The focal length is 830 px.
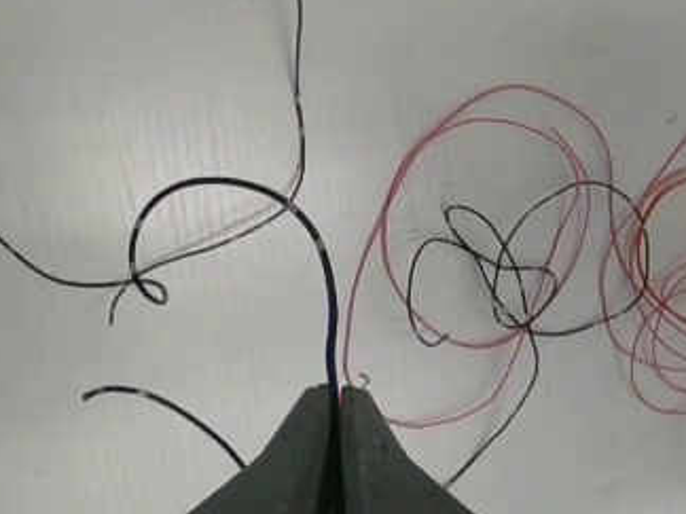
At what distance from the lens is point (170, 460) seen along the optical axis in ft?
1.106

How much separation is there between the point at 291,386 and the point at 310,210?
76mm

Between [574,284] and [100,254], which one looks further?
[574,284]

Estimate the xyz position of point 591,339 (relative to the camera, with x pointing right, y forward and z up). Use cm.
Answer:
(12.0, 40.6, -4.1)

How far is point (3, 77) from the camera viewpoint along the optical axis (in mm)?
301

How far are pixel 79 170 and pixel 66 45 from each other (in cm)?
4.6

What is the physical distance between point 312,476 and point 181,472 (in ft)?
0.849

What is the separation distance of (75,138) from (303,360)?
130 millimetres

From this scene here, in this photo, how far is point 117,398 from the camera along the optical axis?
32.7 cm

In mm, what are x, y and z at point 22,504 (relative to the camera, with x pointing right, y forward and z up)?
(-129, 317, -98)

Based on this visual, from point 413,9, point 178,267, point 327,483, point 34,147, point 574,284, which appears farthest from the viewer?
point 574,284

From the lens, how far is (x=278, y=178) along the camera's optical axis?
0.343m

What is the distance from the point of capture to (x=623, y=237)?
1.335ft

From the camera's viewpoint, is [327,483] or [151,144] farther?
[151,144]

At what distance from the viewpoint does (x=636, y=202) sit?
408 millimetres

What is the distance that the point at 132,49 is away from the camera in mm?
317

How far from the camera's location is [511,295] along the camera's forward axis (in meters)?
0.388

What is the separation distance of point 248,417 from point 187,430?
0.026 m

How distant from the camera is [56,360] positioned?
317mm

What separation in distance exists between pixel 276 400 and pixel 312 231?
74mm

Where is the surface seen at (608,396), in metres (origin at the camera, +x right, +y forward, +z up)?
(0.132, 0.413, -0.071)

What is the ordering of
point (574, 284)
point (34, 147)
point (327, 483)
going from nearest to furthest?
1. point (327, 483)
2. point (34, 147)
3. point (574, 284)

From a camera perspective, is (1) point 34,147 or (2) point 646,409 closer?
(1) point 34,147
